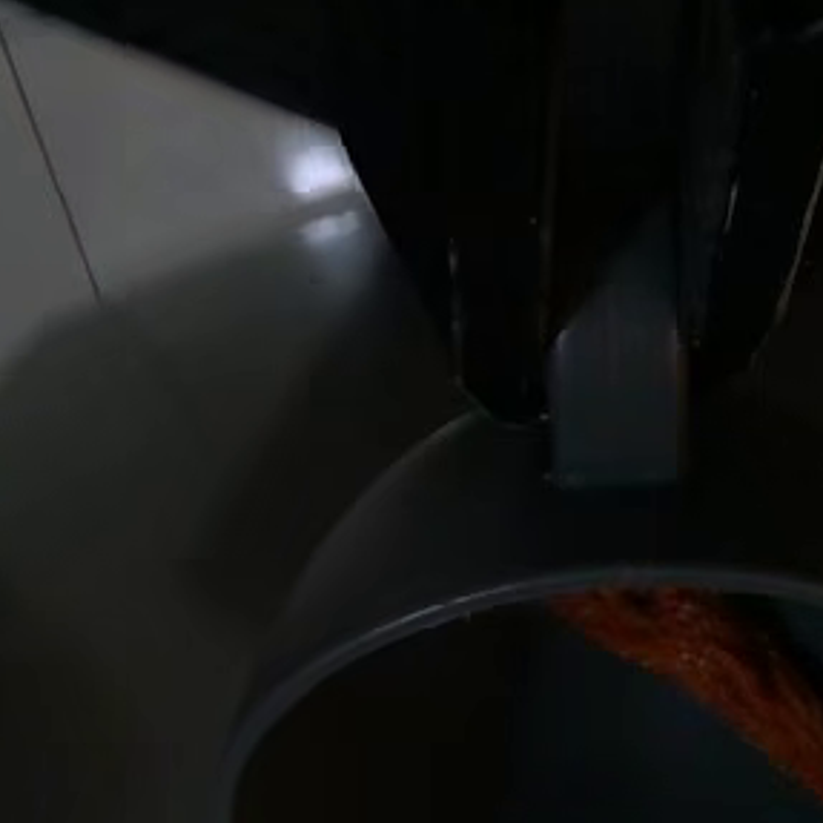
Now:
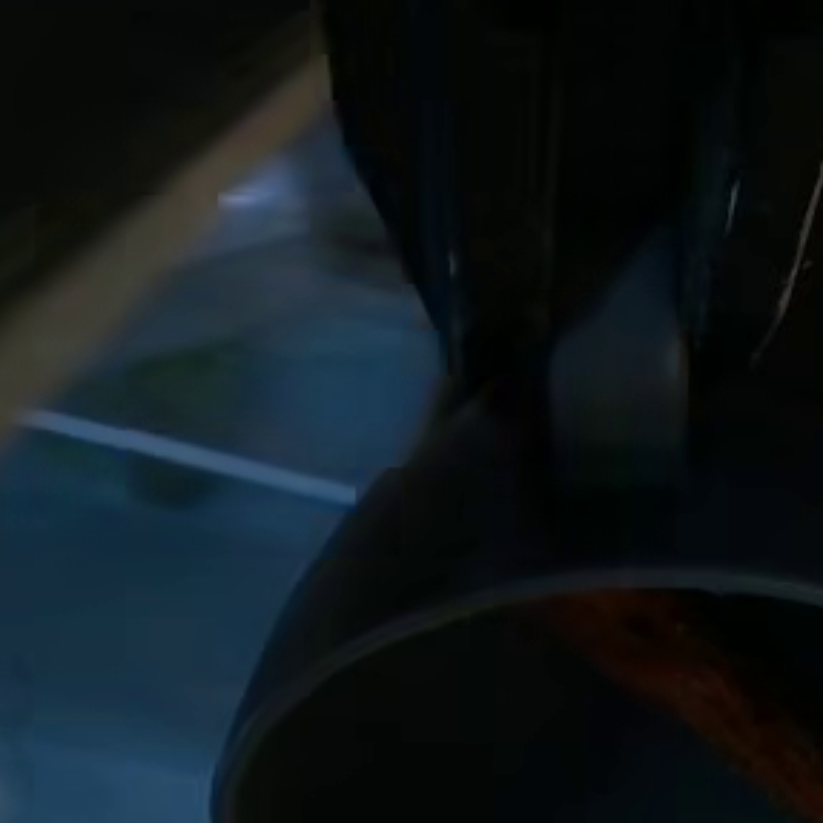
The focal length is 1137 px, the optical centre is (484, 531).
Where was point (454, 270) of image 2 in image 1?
on the gripper
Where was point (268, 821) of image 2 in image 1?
on the gripper
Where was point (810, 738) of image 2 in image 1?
moved
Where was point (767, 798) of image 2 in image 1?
moved
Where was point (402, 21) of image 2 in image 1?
on the gripper
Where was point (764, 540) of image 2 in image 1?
on the gripper
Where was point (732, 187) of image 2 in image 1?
on the gripper
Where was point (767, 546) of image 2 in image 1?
on the gripper
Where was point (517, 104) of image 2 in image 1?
on the gripper
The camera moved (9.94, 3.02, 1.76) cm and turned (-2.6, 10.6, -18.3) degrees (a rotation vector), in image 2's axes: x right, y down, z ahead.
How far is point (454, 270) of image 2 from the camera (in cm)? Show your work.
In image 1: it moves with the camera, so can't triangulate
Estimated depth ≈ 7.5 cm
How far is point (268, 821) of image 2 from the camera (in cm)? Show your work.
In image 1: it moves with the camera, so can't triangulate
Estimated depth ≈ 11.3 cm
